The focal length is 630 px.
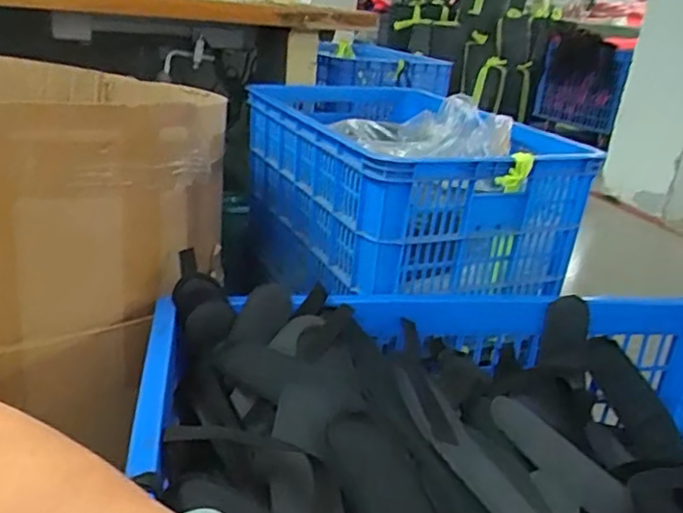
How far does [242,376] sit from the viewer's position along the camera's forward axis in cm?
76.3

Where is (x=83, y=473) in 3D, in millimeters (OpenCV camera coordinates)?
(-108, 91, 264)

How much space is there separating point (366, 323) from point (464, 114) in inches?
19.35

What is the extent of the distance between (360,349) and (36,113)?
461 mm

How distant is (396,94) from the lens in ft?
4.543

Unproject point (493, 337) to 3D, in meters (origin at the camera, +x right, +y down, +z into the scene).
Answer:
(0.237, 0.126, 0.985)

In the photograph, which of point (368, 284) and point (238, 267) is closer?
point (368, 284)

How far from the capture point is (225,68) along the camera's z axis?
160.9 centimetres

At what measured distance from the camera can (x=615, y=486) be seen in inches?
28.11

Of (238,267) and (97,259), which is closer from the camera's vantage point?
(97,259)

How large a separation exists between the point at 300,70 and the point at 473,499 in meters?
1.017

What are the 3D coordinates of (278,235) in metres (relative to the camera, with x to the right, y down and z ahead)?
(-0.118, -0.039, 1.183)

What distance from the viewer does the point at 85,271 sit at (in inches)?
28.85

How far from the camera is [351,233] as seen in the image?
0.925 m

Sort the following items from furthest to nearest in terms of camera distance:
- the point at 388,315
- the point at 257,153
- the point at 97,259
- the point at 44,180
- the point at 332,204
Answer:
1. the point at 257,153
2. the point at 332,204
3. the point at 388,315
4. the point at 97,259
5. the point at 44,180

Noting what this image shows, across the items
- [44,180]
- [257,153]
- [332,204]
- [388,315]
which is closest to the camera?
[44,180]

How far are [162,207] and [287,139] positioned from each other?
0.371 m

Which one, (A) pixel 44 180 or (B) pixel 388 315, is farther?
(B) pixel 388 315

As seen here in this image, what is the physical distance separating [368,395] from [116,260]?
1.149ft

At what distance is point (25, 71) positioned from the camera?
1110mm

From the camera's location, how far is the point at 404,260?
0.887 m

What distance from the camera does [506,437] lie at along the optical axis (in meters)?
0.717

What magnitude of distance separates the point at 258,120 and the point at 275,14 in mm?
216
